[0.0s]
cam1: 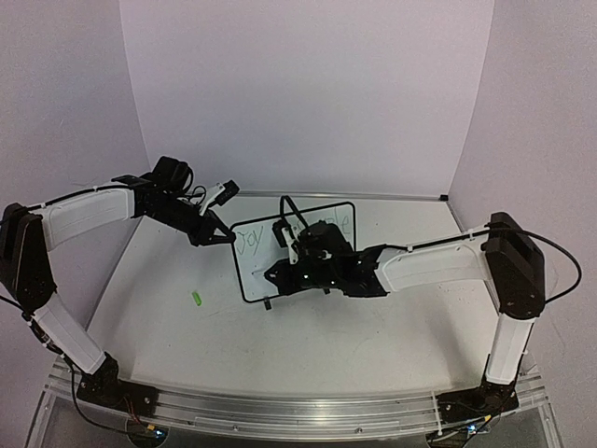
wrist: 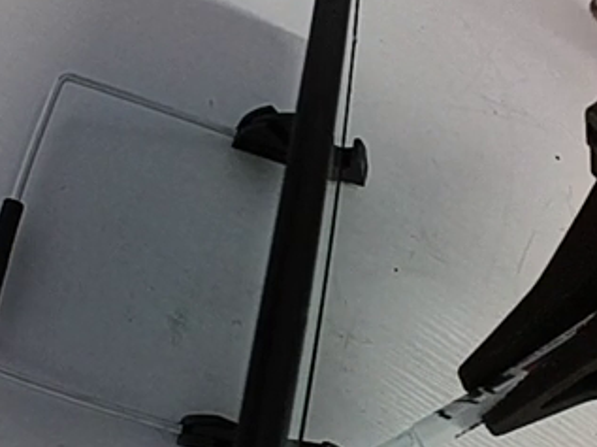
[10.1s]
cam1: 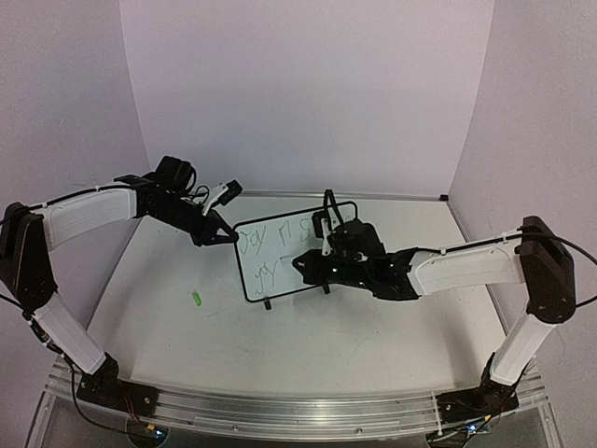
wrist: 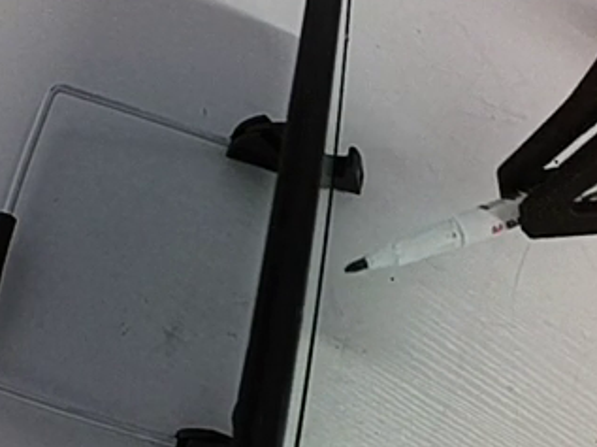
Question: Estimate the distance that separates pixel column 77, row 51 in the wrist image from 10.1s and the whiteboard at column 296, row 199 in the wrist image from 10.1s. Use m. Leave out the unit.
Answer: 0.298

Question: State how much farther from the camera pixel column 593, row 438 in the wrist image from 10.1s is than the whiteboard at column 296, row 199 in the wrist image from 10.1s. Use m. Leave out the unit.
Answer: 0.258

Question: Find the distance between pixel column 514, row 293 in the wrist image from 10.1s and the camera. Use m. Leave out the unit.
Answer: 0.362

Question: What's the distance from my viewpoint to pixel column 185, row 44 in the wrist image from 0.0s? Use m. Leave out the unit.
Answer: 0.360

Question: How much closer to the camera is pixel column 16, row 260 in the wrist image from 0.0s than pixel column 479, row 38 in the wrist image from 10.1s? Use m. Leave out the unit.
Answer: 0.176

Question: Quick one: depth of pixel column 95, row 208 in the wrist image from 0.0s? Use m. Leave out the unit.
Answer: 0.300

